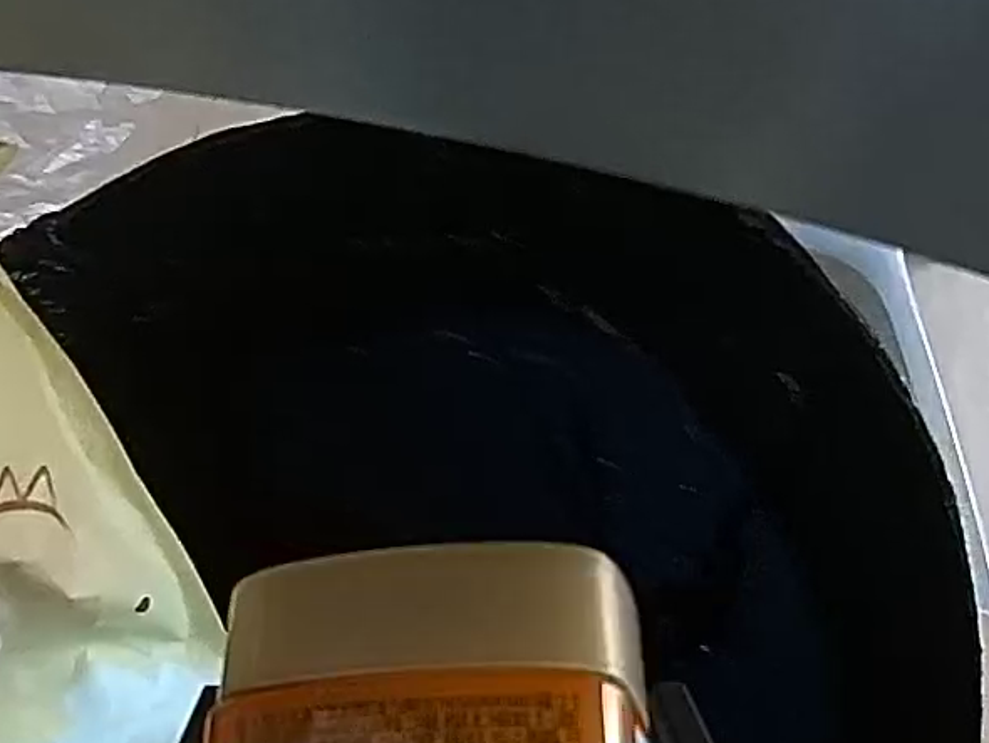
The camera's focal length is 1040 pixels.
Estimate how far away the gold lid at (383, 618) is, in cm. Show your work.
Actual span ≈ 3.9 cm
Edge pixels: (229, 617), (638, 621)
Apparent span = √((638 − 229)² + (621 − 617)²) = 409 px
Distance from the camera = focal length × actual span / apparent span = 1040 × 3.9 / 409 = 9.9 cm
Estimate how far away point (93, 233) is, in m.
0.19
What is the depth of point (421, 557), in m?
0.10
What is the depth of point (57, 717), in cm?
12.7
